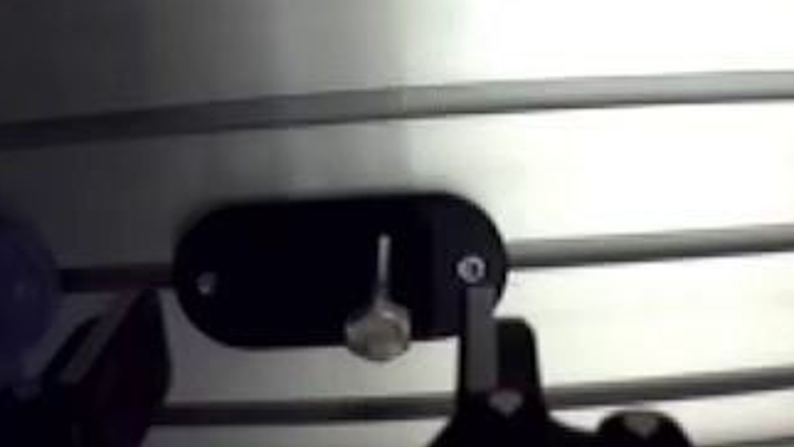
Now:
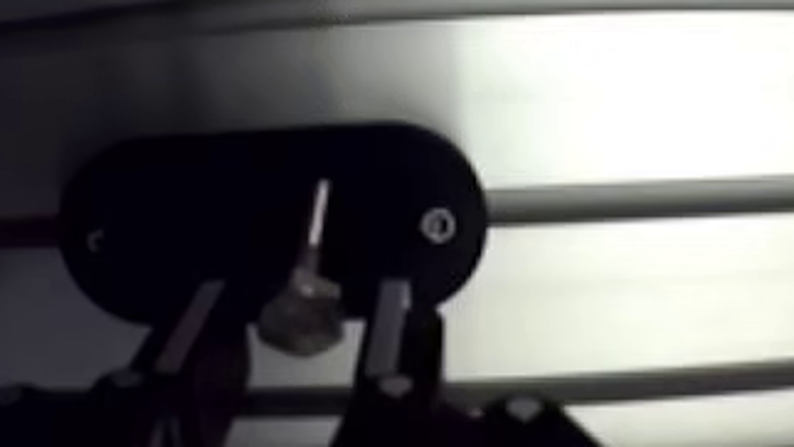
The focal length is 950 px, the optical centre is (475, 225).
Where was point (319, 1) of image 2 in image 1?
[380, 100]
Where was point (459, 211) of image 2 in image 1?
[487, 258]
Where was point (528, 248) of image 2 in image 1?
[539, 285]
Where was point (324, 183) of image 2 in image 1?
[384, 238]
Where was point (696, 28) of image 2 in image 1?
[664, 118]
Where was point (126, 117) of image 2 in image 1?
[230, 187]
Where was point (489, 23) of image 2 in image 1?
[510, 117]
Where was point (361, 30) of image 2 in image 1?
[414, 123]
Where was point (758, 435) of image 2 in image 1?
[721, 432]
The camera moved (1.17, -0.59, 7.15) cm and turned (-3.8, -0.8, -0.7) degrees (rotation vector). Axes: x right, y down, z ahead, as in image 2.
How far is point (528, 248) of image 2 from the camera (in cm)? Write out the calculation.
In image 1: (539, 285)
Lens distortion: small
Without the rotation = (539, 285) rotated by (3.8, 0.8, 0.7) degrees = (552, 223)
Parallax in y = 223 - 248 = -25 px
Pixels from centre = 223 - 225 = -2 px
Depth = (focal length · move down - pixels from centre · move ahead) / parallax = (950 · (-0.59) - (-2) · 7.15) / (-25) = (-560.5 - (-14.3)) / (-25) = -546.2 / (-25) = 21.8 cm
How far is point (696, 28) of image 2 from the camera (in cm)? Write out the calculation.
In image 1: (664, 118)
Lens distortion: too large to triangulate
Estimated depth ≈ 21.1 cm
